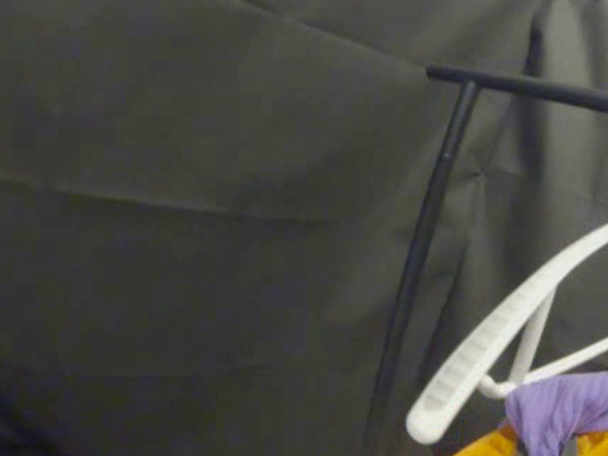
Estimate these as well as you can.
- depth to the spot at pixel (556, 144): 0.94 m
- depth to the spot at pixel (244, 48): 0.75 m
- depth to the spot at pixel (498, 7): 0.98 m
